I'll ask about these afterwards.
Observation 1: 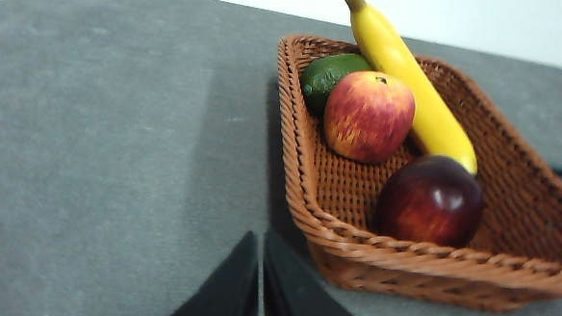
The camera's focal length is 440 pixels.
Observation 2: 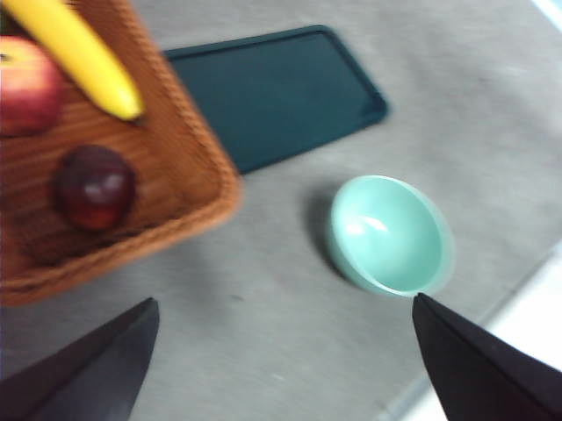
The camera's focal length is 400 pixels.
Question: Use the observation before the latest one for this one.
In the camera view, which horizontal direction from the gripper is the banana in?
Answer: right

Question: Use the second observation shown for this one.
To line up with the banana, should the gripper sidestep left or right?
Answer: left

